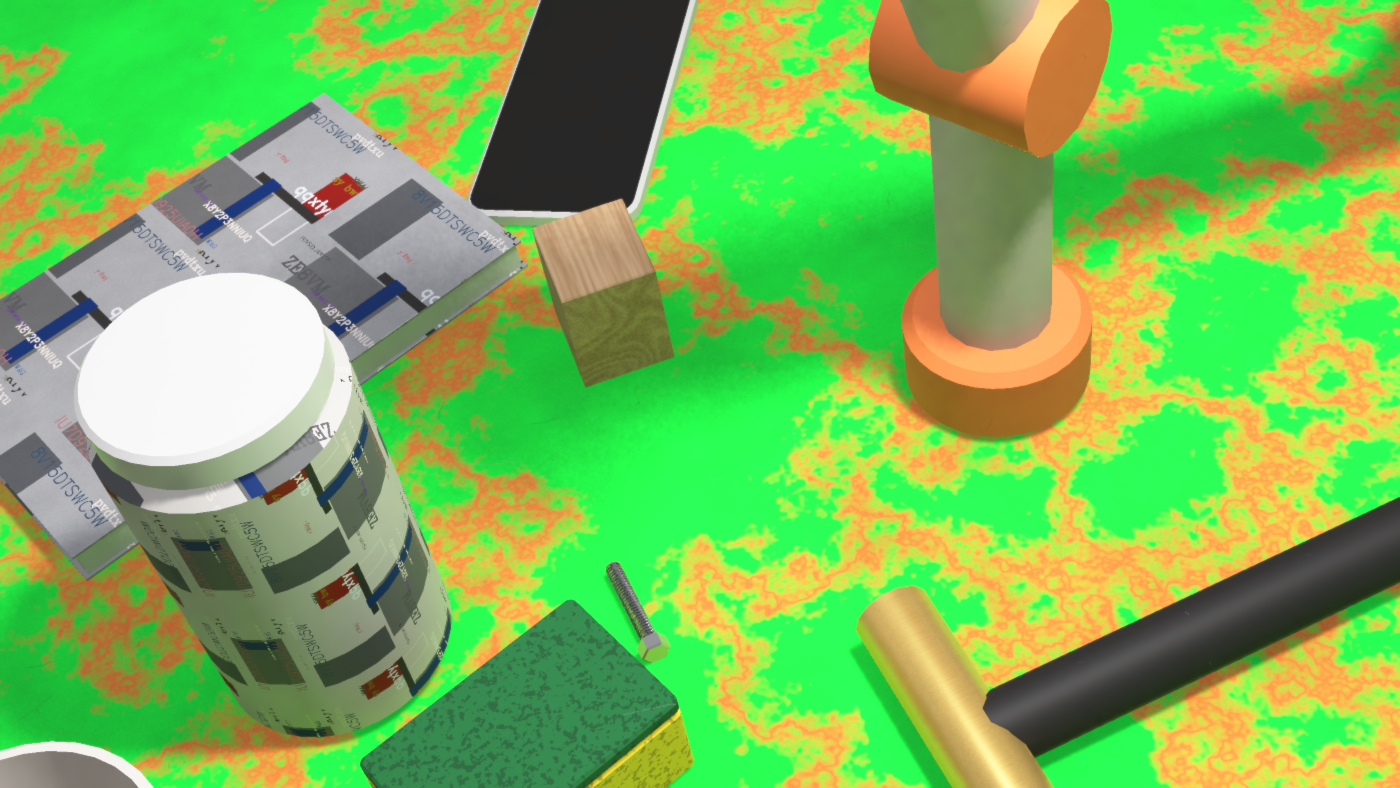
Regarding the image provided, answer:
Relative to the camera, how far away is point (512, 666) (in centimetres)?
59.4

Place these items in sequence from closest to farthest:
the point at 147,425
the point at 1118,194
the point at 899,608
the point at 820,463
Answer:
the point at 147,425 < the point at 899,608 < the point at 820,463 < the point at 1118,194

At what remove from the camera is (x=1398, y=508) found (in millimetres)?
606

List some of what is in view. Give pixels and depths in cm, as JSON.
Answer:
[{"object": "jar", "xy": [266, 500], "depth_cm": 53.6}, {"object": "bolt", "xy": [649, 638], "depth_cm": 63.1}]

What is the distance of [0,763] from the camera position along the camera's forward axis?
21.02 inches

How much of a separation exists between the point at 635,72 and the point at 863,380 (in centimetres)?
20.6

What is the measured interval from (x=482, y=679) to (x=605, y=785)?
0.174ft

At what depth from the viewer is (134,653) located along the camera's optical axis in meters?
0.67

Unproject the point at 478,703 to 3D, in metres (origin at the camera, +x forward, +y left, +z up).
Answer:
(0.587, 0.070, -0.098)

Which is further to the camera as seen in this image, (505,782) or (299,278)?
(299,278)

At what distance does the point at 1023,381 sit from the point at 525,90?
0.29 metres

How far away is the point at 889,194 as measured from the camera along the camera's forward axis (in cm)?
76.9

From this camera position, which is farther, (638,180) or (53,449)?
(638,180)

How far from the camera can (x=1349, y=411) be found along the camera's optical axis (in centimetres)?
66.5

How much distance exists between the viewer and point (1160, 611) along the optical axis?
59.7 centimetres

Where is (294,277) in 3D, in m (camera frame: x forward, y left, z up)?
(0.763, 0.166, 0.048)

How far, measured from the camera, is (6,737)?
2.141 ft

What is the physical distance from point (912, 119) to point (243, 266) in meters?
0.29
